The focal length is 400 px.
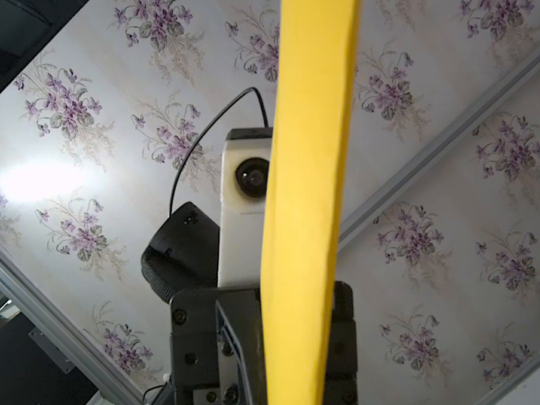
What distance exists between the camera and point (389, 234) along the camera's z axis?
74.2 centimetres

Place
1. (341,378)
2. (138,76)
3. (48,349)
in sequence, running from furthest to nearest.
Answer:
(48,349) → (138,76) → (341,378)

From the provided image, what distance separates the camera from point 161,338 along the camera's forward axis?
755 millimetres

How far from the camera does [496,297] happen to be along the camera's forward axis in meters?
0.748

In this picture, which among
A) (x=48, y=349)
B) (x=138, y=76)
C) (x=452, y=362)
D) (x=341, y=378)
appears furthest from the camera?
(x=48, y=349)

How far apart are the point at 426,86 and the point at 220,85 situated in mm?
358

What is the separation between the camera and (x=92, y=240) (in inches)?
28.97

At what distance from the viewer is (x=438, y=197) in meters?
0.736

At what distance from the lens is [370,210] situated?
2.321 ft

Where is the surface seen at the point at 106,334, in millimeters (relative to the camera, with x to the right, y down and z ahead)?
(-306, 233, 751)

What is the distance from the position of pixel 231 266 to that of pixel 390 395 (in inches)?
27.34

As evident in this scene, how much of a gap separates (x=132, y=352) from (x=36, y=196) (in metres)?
0.313

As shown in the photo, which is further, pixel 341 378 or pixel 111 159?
pixel 111 159

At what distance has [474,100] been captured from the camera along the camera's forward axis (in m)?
0.717

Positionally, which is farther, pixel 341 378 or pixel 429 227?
pixel 429 227

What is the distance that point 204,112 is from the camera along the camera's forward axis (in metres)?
0.719

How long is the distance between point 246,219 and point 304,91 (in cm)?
13.4

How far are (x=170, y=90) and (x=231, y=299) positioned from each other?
0.581 meters

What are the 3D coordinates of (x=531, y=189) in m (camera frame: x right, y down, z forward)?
(0.486, -0.019, 0.733)

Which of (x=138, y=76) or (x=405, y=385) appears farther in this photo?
(x=405, y=385)

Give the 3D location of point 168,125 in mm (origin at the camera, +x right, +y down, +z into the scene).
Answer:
(-173, -120, 720)

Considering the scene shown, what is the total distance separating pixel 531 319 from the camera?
749 millimetres

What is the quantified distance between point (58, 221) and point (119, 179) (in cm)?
13.3
